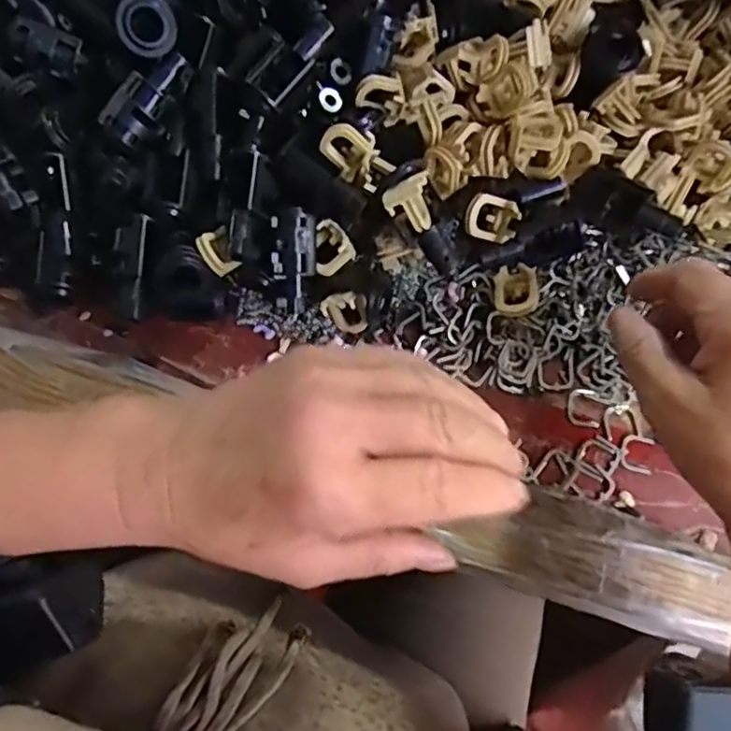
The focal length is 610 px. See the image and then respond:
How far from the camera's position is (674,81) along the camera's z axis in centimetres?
33.6

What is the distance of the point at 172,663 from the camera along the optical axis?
26.8cm

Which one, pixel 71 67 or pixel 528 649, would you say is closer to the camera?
pixel 71 67

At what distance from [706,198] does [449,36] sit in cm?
16.2

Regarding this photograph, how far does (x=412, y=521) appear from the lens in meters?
0.176

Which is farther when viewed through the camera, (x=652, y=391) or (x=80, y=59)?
(x=80, y=59)

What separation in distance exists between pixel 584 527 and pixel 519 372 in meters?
0.084

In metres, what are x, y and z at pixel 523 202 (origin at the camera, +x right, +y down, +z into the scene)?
(0.081, -0.084, 0.313)

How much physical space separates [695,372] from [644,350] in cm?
2.0

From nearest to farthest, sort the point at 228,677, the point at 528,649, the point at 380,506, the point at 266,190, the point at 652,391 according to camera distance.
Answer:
the point at 380,506 → the point at 652,391 → the point at 228,677 → the point at 266,190 → the point at 528,649

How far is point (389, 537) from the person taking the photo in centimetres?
20.2

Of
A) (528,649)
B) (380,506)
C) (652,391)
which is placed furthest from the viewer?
(528,649)

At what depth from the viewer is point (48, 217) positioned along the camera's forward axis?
30.9 centimetres

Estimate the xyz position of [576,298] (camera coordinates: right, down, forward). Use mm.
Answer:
(113, -36, 328)

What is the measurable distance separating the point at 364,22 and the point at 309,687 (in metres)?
0.325

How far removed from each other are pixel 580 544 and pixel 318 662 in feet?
0.481

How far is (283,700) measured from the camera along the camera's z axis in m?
0.276

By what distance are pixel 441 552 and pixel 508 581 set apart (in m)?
0.105

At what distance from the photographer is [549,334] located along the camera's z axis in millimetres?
326

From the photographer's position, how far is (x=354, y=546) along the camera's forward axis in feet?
0.653

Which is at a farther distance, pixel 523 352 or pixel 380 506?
pixel 523 352

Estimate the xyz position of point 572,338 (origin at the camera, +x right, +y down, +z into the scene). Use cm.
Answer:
(11.2, -1.4, 32.9)

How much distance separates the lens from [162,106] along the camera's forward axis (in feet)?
0.991
